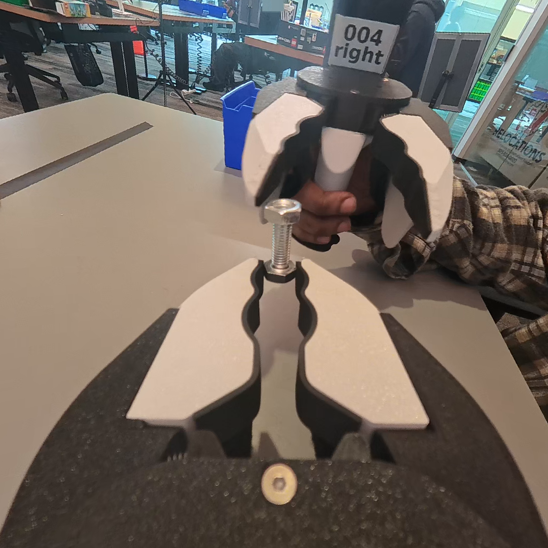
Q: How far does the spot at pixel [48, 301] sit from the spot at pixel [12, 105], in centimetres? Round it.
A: From the spot at pixel [12, 105] to the spot at pixel [48, 301] it is 321cm.
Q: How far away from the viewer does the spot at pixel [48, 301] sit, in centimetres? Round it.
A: The camera is separated from the spot at pixel [48, 301] by 25cm.
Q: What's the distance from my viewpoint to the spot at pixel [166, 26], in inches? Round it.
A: The estimated depth of the spot at pixel [166, 26] from the camera is 109in.
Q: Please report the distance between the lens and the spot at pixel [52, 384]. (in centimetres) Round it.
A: The spot at pixel [52, 384] appears at a camera distance of 20cm.
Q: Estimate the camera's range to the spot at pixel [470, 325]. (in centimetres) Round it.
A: Looking through the camera, the spot at pixel [470, 325] is about 31cm away.
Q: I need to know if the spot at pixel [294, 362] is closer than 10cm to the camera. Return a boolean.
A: False
